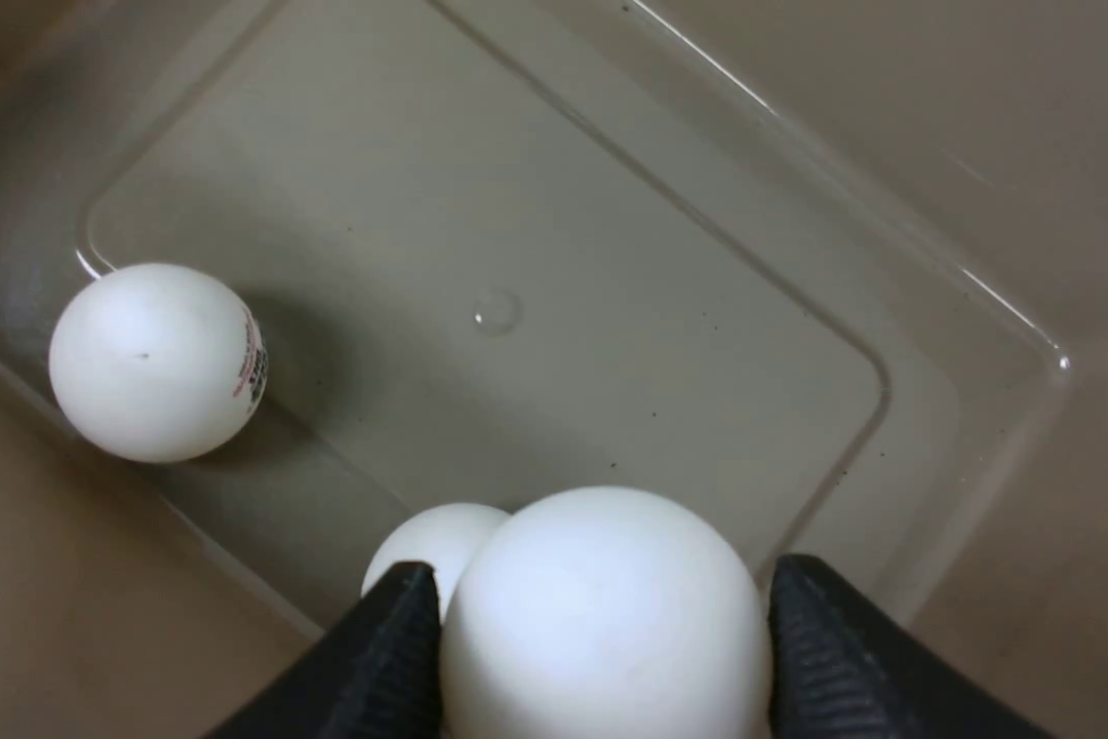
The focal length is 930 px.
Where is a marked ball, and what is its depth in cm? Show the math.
Pixel: (153, 358)
Edges: (157, 263), (157, 463)
Size in the image = 463 - 263 = 200 px
Real size ≈ 4.0 cm
Depth = focal length × real size / size in the image = 930 × 4.0 / 200 = 18.6 cm
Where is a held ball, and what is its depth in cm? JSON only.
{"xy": [605, 617], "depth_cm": 9.8}
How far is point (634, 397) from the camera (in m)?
0.218
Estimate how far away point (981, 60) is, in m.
0.192
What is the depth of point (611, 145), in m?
0.225
